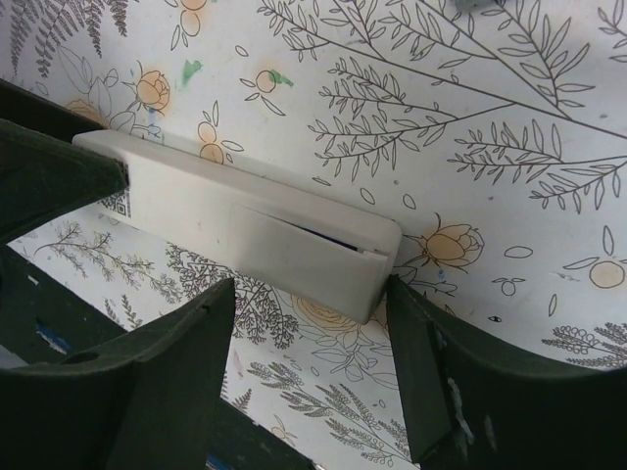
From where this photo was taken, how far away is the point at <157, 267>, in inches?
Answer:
I'd estimate 8.2 in.
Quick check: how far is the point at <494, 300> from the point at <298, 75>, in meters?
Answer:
approx 0.106 m
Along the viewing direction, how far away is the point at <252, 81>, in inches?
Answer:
Around 5.7 in.
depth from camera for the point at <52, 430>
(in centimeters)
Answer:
That's 5.1 cm.
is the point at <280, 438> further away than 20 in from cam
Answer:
No.
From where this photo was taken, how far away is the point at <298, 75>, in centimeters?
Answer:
13.7 cm or so.
